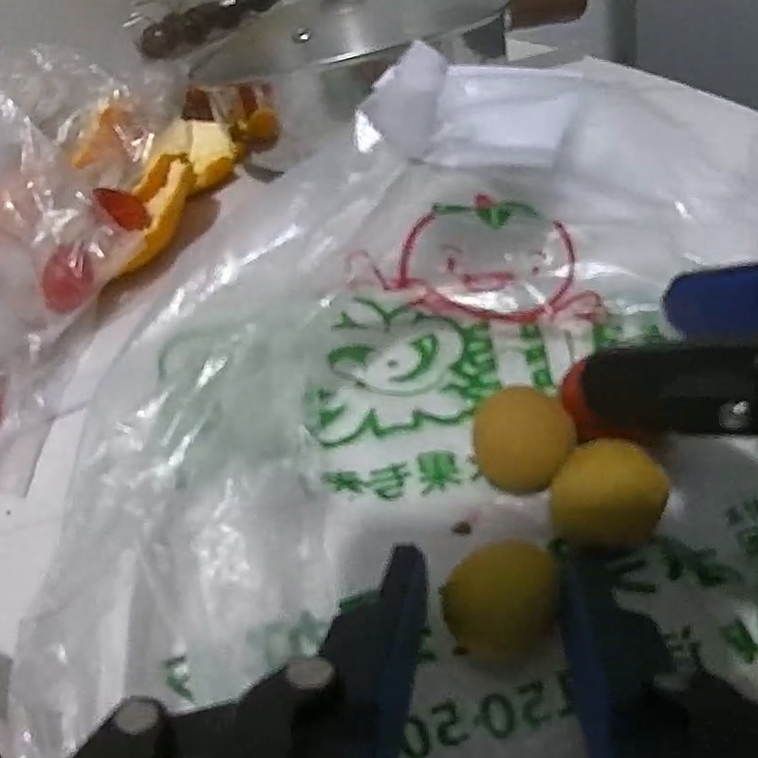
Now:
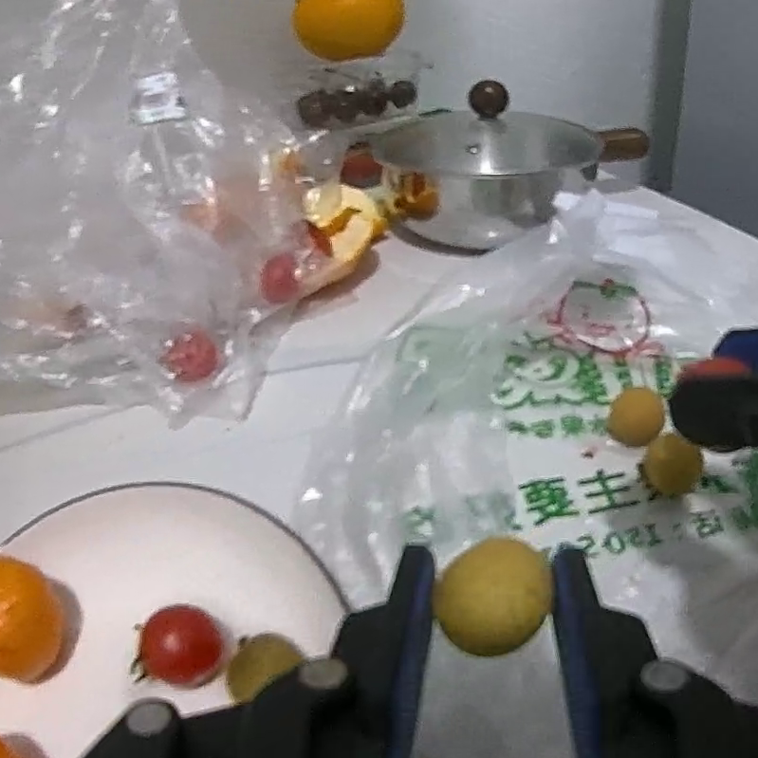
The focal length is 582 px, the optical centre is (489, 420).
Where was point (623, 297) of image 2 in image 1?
[522, 220]
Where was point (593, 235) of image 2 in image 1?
[432, 121]
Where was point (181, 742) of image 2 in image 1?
on the gripper
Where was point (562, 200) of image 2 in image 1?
[395, 76]
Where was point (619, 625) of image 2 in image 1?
on the gripper
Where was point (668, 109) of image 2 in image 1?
out of view
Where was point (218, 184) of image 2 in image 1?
out of view
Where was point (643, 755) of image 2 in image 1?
on the gripper
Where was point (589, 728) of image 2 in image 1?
on the gripper
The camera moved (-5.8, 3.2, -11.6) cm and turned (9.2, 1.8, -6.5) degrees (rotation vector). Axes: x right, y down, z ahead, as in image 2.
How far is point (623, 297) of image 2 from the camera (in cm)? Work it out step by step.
Same point in image 1: (522, 220)
Lens distortion: too large to triangulate
Estimated depth ≈ 28.1 cm
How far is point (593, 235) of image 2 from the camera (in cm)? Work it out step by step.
Same point in image 1: (432, 121)
Lens distortion: too large to triangulate
Estimated depth ≈ 25.9 cm
